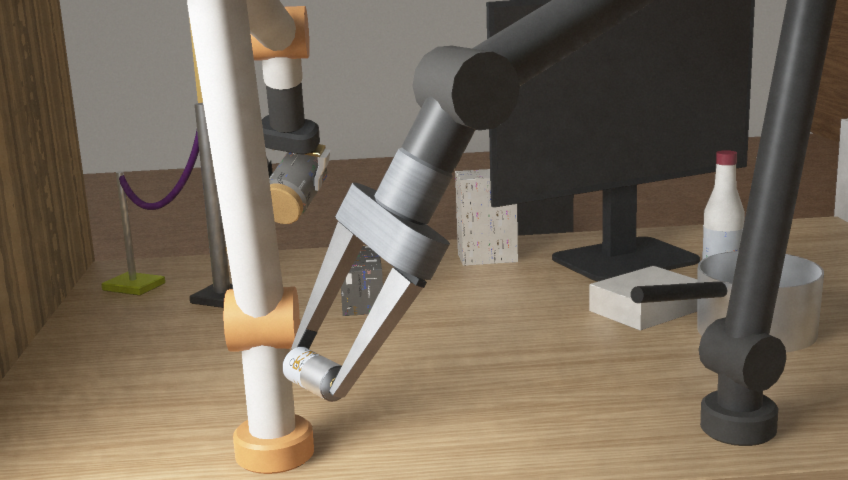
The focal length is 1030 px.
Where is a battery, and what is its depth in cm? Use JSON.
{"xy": [311, 371], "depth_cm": 90.2}
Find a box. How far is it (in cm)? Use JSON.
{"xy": [639, 315], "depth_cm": 149.7}
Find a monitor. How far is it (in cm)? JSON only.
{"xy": [627, 120], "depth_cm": 174.8}
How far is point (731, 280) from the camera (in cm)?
154.4
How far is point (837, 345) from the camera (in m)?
1.421
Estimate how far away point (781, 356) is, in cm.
114.7
